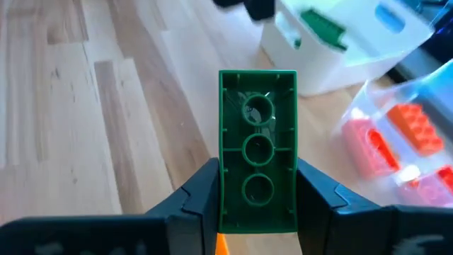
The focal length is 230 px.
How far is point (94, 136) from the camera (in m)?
0.22
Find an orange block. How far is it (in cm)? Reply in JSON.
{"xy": [406, 115], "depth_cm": 29.1}
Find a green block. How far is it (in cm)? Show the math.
Location: (258, 92)
Endpoints: (257, 232), (258, 70)
Span in pixels = sqrt((258 - 257)^2 + (232 - 70)^2) = 162 px
True span ≈ 6.3 cm
Depth = focal length * true span / span in pixels = 230 * 6.3 / 162 = 8.9 cm
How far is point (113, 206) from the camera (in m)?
0.19
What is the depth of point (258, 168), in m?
0.09
